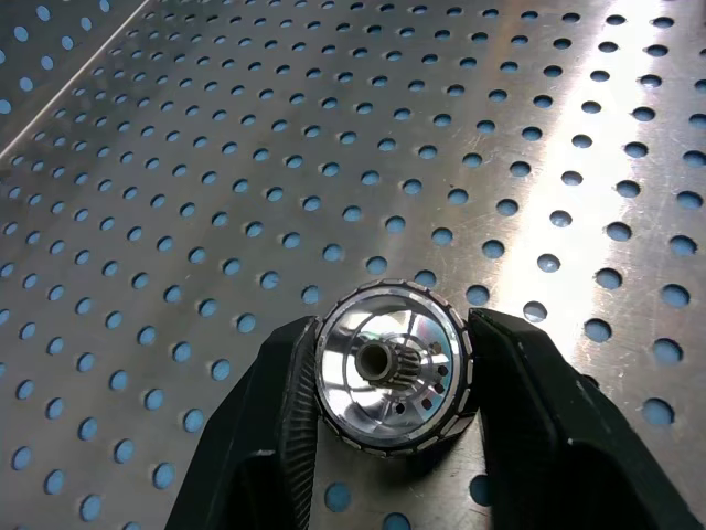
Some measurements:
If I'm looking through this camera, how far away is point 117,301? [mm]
about 158 millimetres
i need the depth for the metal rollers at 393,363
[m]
about 0.089 metres
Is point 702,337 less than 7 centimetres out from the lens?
no
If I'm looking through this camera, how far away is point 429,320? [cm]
about 10.2 centimetres
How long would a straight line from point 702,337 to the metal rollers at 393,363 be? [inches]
about 3.4 inches
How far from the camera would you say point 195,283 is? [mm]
about 154 millimetres
